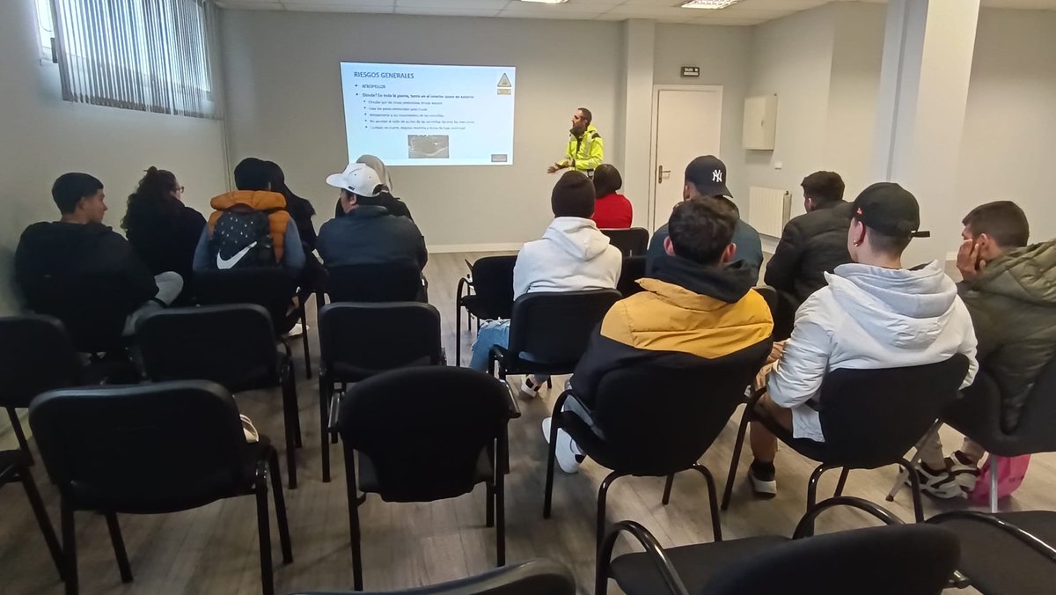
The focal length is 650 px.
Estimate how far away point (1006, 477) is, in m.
2.574
